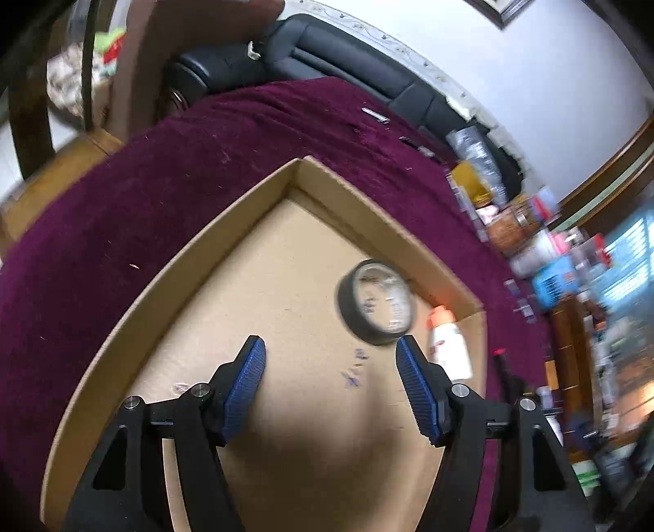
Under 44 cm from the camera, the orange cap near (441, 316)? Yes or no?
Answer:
yes
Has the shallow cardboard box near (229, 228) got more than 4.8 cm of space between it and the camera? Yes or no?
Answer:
yes
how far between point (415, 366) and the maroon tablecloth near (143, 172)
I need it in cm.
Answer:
18.7 cm
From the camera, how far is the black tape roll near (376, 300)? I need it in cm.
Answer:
17.0 cm
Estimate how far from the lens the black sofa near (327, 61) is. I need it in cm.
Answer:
92.5 cm
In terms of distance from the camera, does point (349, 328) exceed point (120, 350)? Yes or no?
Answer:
yes
